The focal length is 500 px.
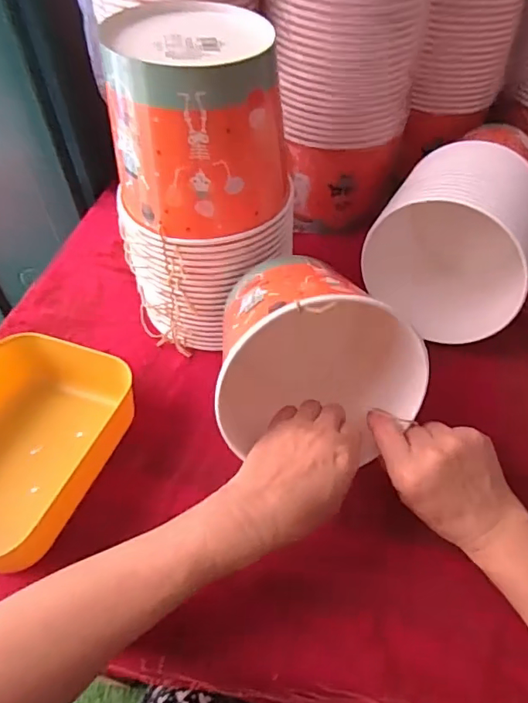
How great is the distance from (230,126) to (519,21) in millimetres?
471

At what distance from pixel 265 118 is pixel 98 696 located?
1.111 metres

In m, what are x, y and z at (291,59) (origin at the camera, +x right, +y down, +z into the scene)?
(0.031, -0.301, 0.523)

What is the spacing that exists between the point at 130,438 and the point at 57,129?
429 mm

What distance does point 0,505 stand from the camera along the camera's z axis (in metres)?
0.447

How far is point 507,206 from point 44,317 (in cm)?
51.3

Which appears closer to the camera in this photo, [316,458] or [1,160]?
[316,458]

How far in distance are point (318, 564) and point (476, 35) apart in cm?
61.4

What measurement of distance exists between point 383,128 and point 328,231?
6.01 inches

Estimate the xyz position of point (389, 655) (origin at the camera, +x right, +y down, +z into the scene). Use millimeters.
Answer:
(93, 223, 354)

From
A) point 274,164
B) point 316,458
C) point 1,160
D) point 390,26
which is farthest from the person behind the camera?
point 1,160

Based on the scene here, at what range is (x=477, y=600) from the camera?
1.195ft

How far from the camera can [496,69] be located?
2.047 feet

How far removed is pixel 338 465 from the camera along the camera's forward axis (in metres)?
0.350

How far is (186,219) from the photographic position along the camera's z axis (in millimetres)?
428

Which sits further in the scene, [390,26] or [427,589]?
[390,26]

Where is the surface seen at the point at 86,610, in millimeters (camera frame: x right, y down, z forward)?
(-102, 152, 301)

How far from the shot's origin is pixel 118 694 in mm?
1021

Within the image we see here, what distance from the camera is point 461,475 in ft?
1.172

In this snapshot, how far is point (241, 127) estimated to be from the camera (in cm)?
39.2

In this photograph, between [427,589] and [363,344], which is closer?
[427,589]

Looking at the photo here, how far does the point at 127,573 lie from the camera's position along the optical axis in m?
0.310

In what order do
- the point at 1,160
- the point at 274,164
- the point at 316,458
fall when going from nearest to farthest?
1. the point at 316,458
2. the point at 274,164
3. the point at 1,160
